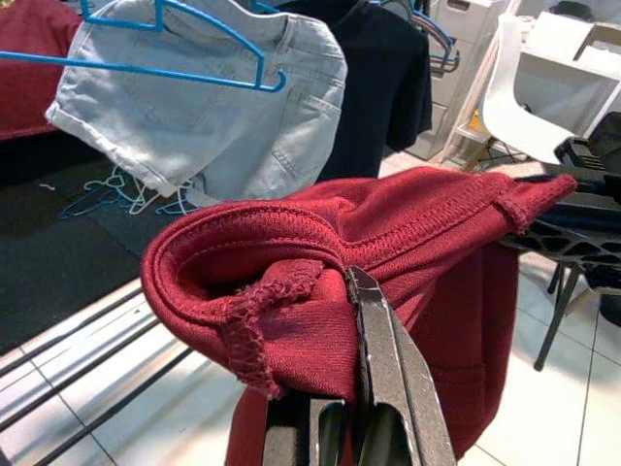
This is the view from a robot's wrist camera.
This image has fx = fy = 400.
The actual distance between the surface at (106,440) and the cloth at (292,282) is close to 953 mm.
The z-distance from the camera to the cloth at (292,282) is 77 mm.
The distance between the lens and the surface at (297,321) is 71 mm.
The actual distance between the surface at (262,389) and the surface at (158,440) is close to 929 mm.
